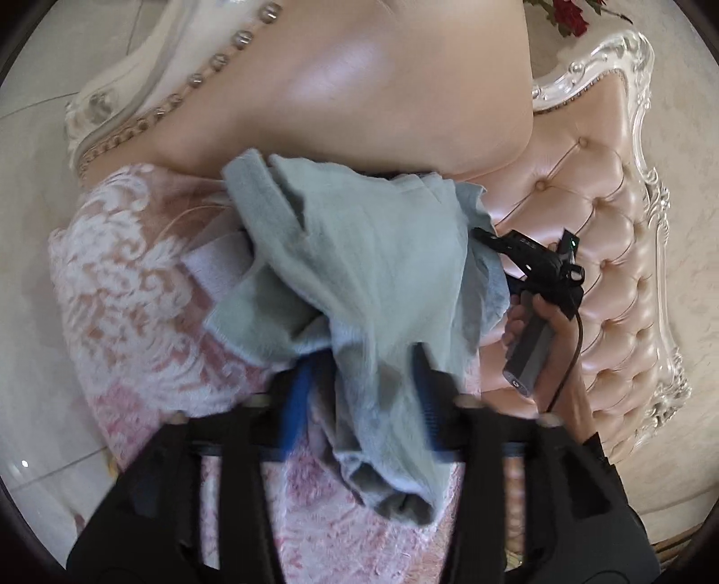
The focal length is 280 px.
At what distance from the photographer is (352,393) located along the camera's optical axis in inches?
3.89

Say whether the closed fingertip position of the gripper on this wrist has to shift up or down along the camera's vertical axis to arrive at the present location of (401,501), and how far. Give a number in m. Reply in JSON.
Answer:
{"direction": "down", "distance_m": 0.084}

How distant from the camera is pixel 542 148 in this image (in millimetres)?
420

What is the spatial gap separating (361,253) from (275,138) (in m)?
0.084

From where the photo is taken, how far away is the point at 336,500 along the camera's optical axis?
151 millimetres

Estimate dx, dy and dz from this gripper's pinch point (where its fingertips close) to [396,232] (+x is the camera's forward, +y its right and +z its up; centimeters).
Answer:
(3.7, 2.2, 6.6)

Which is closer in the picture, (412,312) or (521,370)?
(412,312)

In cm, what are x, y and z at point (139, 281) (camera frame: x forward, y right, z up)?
(10.1, -10.6, 0.1)

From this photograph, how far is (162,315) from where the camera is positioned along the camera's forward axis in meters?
0.106

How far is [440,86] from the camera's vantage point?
14.3cm

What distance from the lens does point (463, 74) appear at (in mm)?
139

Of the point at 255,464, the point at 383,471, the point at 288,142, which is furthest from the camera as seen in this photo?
the point at 288,142

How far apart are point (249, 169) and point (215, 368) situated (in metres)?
0.095

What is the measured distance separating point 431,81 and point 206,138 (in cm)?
13.9

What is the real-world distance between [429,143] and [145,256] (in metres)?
0.218

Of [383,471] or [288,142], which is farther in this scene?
[288,142]

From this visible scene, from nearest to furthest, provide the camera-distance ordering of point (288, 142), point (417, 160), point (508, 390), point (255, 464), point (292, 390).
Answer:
point (255, 464) < point (292, 390) < point (288, 142) < point (417, 160) < point (508, 390)

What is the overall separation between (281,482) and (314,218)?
14.7cm

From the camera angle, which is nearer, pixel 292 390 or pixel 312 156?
pixel 292 390

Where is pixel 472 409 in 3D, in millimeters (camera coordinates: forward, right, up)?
(68, 32, -36)

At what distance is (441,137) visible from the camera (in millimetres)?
203

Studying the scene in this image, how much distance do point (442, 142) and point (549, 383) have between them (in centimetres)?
28.1

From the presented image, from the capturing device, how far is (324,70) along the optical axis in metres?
0.104

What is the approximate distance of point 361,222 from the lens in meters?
0.137

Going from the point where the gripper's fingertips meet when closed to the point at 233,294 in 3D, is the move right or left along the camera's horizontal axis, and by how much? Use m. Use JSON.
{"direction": "left", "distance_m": 0.049}

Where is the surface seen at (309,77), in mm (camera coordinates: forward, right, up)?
(106, -25, 100)

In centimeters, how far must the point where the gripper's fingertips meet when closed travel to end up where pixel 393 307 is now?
3.2
